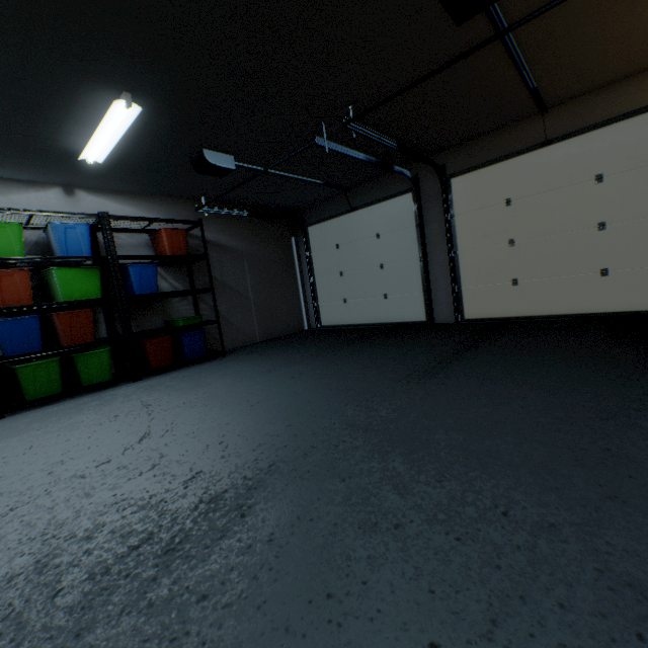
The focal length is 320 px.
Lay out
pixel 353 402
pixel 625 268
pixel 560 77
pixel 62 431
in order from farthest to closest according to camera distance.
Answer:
pixel 625 268, pixel 560 77, pixel 62 431, pixel 353 402

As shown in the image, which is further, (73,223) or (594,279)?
(594,279)

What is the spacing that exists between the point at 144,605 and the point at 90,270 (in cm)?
381

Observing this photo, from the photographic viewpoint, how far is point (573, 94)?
3.52 metres

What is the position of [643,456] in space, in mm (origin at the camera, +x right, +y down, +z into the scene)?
(1155, 478, 1172)

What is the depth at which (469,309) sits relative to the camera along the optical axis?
15.5 feet

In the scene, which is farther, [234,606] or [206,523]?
[206,523]

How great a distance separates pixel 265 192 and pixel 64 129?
9.29ft

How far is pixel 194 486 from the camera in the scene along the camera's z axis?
4.58 feet

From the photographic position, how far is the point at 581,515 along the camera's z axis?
0.94 metres

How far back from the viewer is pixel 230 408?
7.80ft

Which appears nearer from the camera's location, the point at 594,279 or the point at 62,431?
the point at 62,431

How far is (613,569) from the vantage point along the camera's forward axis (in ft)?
2.53

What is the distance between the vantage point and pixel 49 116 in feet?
8.68

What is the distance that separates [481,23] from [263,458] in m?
3.21

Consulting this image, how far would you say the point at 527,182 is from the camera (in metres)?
4.03

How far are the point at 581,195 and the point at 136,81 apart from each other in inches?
179

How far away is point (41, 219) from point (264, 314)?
11.0 ft

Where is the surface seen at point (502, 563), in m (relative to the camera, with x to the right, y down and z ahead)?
(0.46, 0.61, 0.83)

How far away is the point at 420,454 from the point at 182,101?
3.17 metres

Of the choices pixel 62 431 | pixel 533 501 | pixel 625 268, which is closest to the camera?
pixel 533 501

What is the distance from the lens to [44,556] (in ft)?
3.60

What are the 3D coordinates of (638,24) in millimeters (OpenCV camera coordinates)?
(2479, -2359, 2555)
